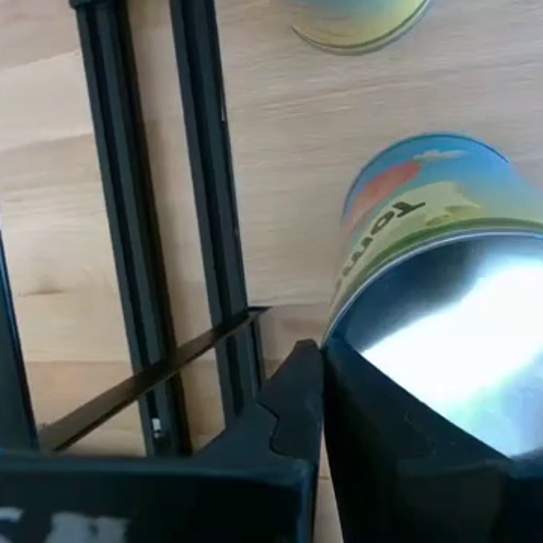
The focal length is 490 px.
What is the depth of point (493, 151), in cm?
17.9
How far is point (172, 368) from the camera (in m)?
0.15
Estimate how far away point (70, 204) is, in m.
0.30
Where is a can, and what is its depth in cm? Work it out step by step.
Location: (347, 27)
Endpoints: (293, 27), (411, 27)
Size in the image = 411 - 293 = 118 px
True size ≈ 4.6 cm
Distance from the camera = focal length * true size / size in the image = 490 * 4.6 / 118 = 19.1 cm
